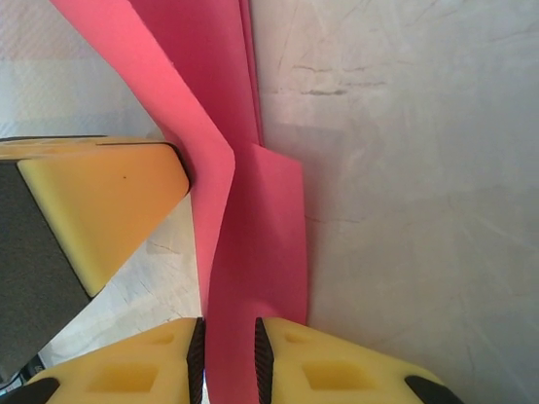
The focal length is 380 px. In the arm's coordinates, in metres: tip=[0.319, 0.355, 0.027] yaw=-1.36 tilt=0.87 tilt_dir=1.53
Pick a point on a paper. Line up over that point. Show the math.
Paper: pixel (163, 18)
Spot straight below the gripper: (262, 318)
Gap right in the image ≈ -0.023 m
Gap up in the image ≈ 0.074 m
Image right, in the arm's axes = (cos(yaw), sin(yaw)) = (cos(-1.36), sin(-1.36)) = (0.209, -0.978)
Image up, in the arm's axes = (-sin(yaw), cos(yaw)) = (0.978, 0.209)
Move = gap right * image right + gap up * image up = -0.023 * (0.209, -0.978) + 0.074 * (0.978, 0.209) = (0.068, 0.038) m
Goal = tip + move = (0.319, 0.355) + (0.068, 0.038) = (0.387, 0.393) m
Length of the move = sqrt(0.068^2 + 0.038^2) = 0.078 m
Lined up to begin with (within 0.02 m)? 0.078 >= 0.02, so no
